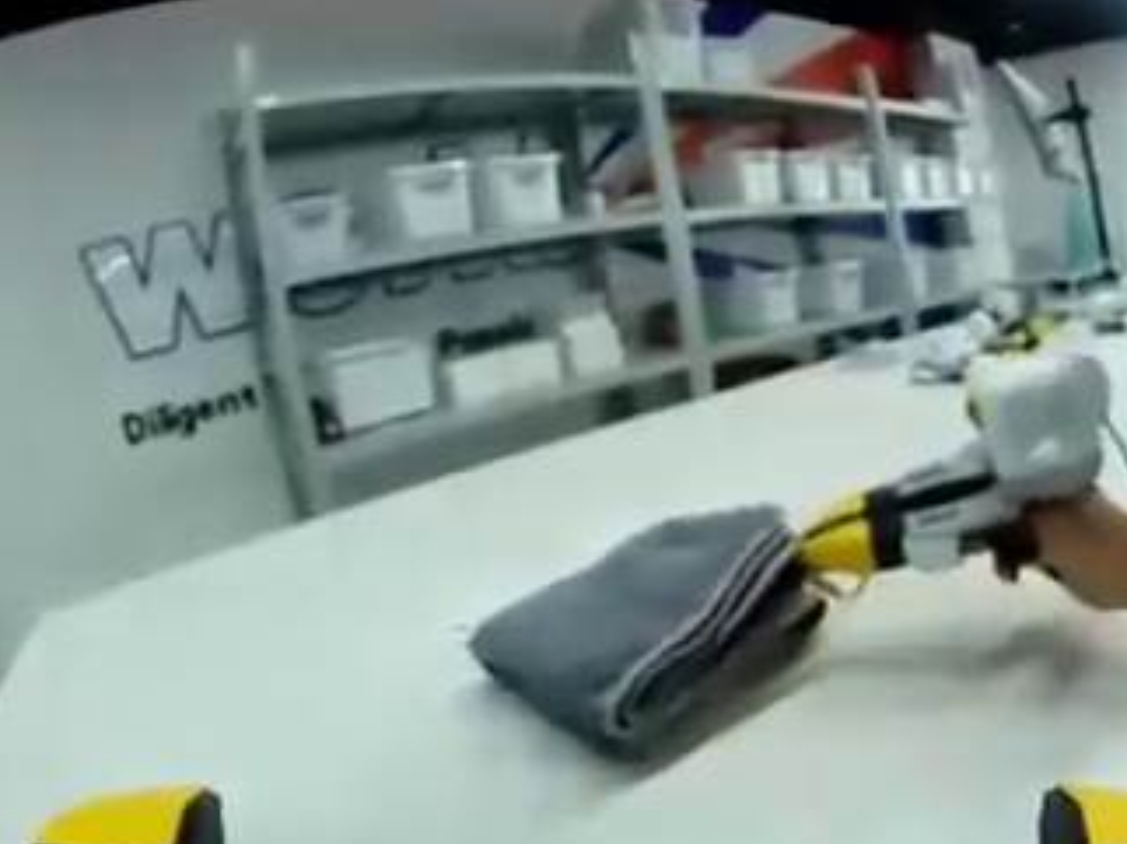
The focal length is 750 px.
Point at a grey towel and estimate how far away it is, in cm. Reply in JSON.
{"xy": [617, 649], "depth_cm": 40.0}
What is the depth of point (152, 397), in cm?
227.3
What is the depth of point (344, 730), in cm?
46.2
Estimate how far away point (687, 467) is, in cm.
99.7
